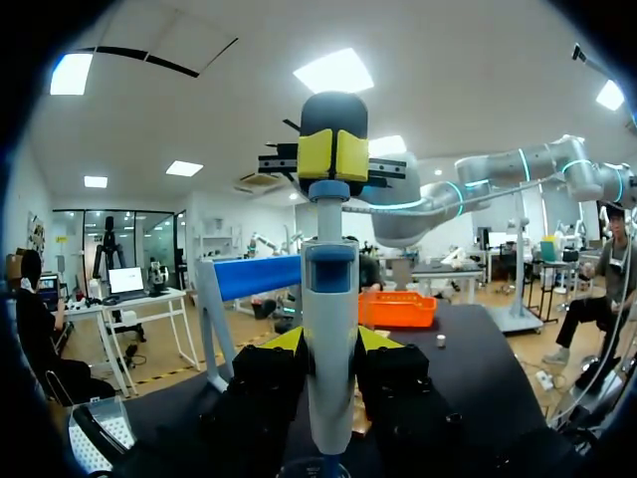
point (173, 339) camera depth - 1.99 metres
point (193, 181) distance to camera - 3.62 metres
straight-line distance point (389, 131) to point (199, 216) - 4.26 metres
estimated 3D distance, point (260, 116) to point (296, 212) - 4.25 metres
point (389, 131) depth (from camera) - 2.64 metres
